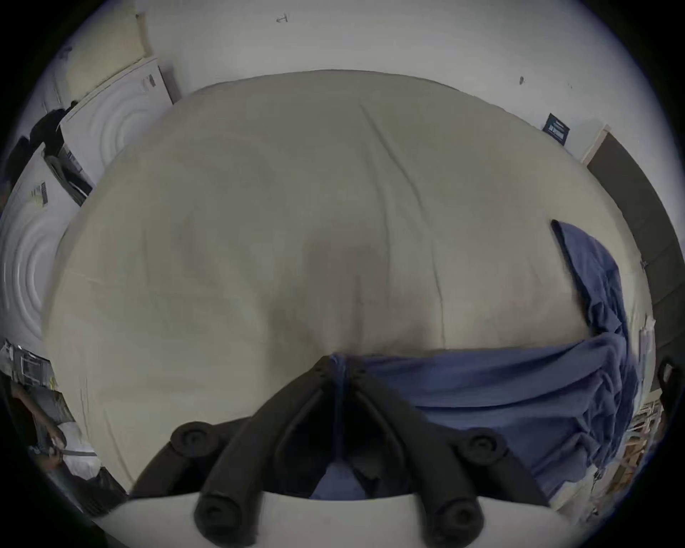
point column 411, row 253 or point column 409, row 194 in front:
Point column 411, row 253
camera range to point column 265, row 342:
11 cm
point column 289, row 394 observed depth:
7 cm
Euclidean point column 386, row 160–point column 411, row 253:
11 cm
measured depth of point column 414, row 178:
17 cm
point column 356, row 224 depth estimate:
15 cm
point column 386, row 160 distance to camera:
18 cm
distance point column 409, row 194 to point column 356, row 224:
6 cm
